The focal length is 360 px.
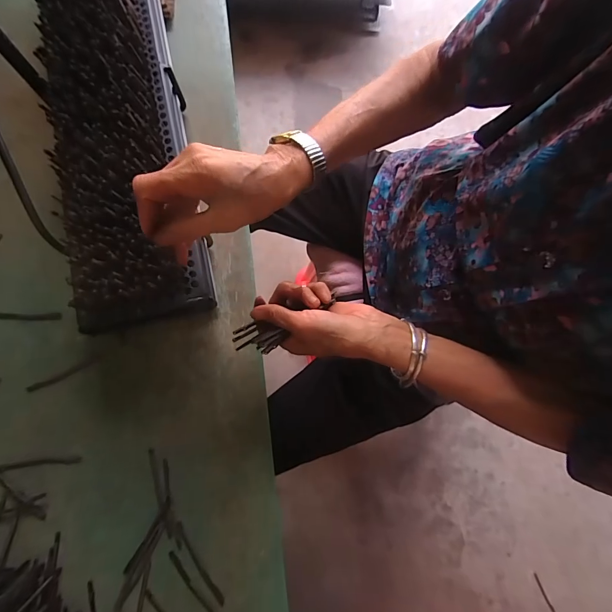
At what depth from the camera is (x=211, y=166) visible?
0.262 metres

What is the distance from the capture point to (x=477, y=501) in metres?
1.040

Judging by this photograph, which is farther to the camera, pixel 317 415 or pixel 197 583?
pixel 317 415

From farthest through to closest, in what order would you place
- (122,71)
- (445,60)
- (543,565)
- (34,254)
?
(543,565), (34,254), (122,71), (445,60)

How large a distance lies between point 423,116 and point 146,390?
1.489 ft

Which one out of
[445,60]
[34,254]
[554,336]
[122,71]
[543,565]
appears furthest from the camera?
[543,565]

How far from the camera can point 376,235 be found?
53.7cm

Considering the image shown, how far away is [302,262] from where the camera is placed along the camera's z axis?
114.6 cm

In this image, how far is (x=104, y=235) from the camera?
35.4cm

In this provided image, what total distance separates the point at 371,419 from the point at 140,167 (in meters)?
0.448

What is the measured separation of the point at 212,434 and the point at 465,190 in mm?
395

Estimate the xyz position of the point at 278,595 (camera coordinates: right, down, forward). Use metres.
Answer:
(-0.033, 0.328, 0.412)

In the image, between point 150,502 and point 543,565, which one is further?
point 543,565

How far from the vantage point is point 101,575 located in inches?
15.93

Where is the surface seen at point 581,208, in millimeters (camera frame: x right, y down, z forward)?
(177, -63, 241)

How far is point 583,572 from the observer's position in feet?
3.307

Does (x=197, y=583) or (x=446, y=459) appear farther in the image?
(x=446, y=459)

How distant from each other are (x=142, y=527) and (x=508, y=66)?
585 millimetres

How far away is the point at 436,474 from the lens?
1043mm

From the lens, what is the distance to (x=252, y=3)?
1.156 meters

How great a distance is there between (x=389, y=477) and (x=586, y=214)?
3.158ft

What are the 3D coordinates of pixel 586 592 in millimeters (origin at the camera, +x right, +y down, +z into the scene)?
(735, 756, 1006)

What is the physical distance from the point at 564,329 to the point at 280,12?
55.46 inches
